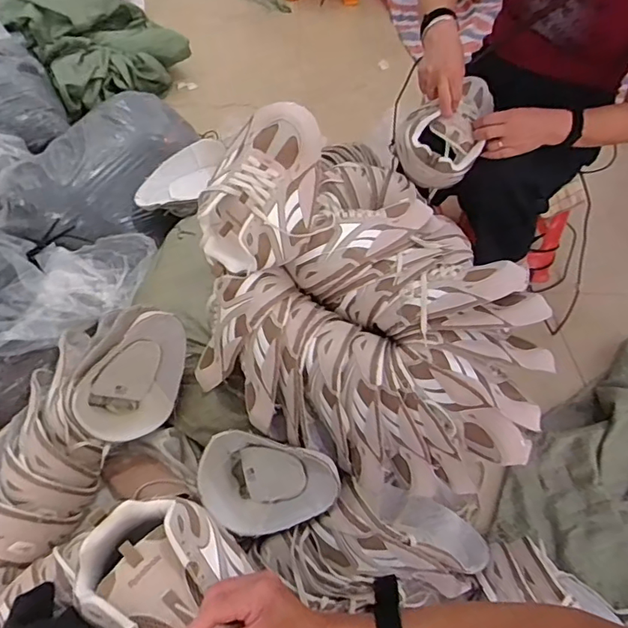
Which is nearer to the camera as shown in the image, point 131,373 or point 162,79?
point 131,373

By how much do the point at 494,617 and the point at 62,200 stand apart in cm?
115.1

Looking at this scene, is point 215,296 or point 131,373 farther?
point 131,373

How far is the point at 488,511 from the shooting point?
90.2 cm

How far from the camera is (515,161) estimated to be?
88.6 cm

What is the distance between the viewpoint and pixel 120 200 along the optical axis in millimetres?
1197

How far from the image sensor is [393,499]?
83.6cm

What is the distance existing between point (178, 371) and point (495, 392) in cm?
51.5

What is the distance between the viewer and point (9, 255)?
108.3 cm

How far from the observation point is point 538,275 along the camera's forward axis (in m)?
1.328

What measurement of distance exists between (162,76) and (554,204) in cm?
135.6

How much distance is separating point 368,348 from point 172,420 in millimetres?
411

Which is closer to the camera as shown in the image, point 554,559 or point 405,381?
point 405,381

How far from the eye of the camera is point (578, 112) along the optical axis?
856 mm

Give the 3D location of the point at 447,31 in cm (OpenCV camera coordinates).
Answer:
(23.1, -48.9, 87.0)

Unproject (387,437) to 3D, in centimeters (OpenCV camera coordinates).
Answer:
(10.6, 17.6, 71.9)

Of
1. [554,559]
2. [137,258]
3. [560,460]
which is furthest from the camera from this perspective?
[137,258]

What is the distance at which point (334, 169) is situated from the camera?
0.997 metres

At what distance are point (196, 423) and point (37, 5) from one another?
1.454 m

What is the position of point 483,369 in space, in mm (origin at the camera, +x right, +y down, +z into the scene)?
(239, 77, 708)

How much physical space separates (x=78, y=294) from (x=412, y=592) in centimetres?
82.8

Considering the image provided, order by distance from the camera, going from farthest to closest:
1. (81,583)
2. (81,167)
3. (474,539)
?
(81,167) > (474,539) > (81,583)

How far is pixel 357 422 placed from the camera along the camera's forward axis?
707 mm
